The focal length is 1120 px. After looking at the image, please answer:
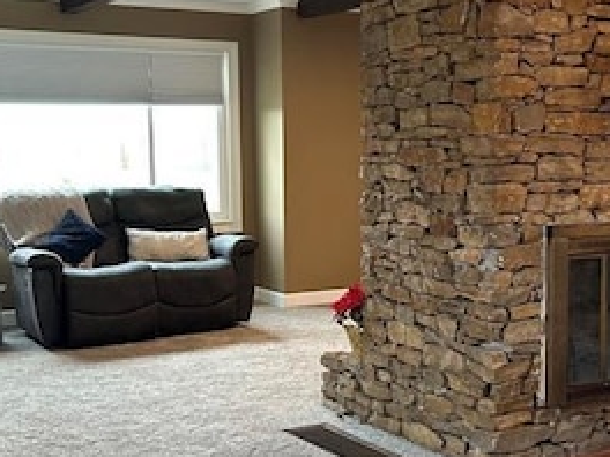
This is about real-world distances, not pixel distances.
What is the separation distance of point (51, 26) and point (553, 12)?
462cm

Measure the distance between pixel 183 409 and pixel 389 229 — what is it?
1.34 metres

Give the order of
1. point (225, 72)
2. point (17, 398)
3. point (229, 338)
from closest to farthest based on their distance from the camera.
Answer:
point (17, 398) → point (229, 338) → point (225, 72)

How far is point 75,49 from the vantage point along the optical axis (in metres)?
8.08

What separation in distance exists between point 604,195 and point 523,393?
2.81ft

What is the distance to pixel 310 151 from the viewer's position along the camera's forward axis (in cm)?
855

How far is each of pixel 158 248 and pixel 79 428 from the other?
9.18 ft

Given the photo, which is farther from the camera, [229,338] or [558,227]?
[229,338]

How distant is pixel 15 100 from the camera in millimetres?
7889

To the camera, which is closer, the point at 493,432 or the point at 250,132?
the point at 493,432

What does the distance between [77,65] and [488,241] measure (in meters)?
4.69

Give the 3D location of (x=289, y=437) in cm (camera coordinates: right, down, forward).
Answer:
(-6, 88, 465)

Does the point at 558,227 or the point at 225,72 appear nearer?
the point at 558,227

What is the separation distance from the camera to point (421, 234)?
14.9 feet

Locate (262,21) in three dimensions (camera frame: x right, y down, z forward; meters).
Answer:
(-0.32, -1.56, 8.66)

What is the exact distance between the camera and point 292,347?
678cm

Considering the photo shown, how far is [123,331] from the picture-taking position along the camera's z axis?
705 cm

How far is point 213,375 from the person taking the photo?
600 centimetres

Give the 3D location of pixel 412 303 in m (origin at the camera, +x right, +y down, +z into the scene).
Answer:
(0.45, 0.31, 4.63)

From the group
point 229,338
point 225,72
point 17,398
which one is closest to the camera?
point 17,398

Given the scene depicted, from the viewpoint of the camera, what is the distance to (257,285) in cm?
889

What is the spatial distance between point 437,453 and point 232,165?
472cm

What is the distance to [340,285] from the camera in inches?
345
